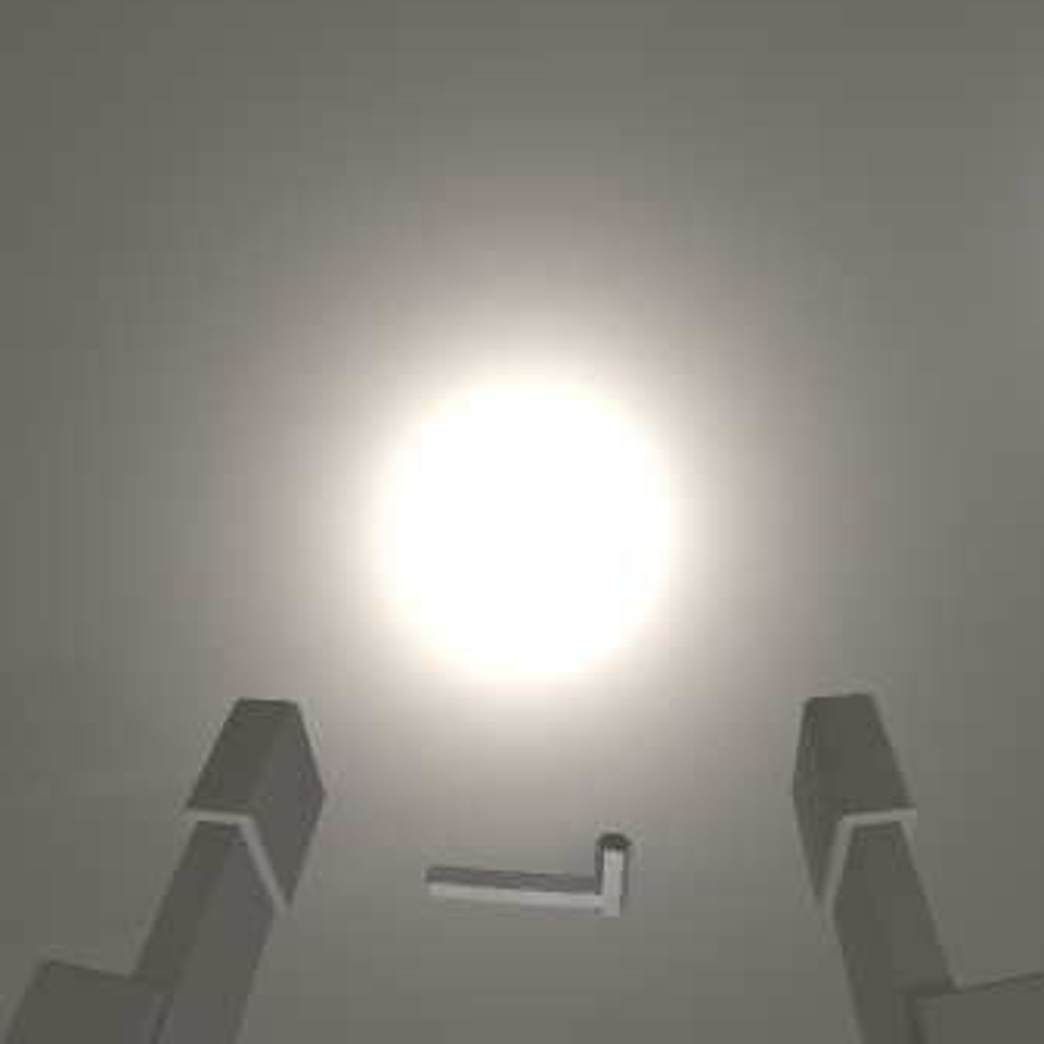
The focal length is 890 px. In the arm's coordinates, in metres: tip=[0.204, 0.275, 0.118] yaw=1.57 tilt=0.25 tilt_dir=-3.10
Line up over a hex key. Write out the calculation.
Hex key: at (546, 887)
Going straight down, the gripper lands at: (561, 684)
Gap right in the image ≈ -0.004 m
Gap up in the image ≈ -0.042 m
Image right, in the arm's axes = (cos(yaw), sin(yaw)) = (cos(1.57), sin(1.57)) = (0.001, 1.000)
Image up, in the arm's axes = (-sin(yaw), cos(yaw)) = (-1.000, 0.001)
Move = gap right · image right + gap up · image up = -0.004 · (0.001, 1.000) + (-0.042) · (-1.000, 0.001) = (0.042, -0.004) m
Target = tip + move = (0.204, 0.275) + (0.042, -0.004) = (0.246, 0.271) m
Length of the move = √(0.042² + (-0.004)²) = 0.042 m
Lined up before moving (within 0.02 m)? 0.042 ≥ 0.02, so no
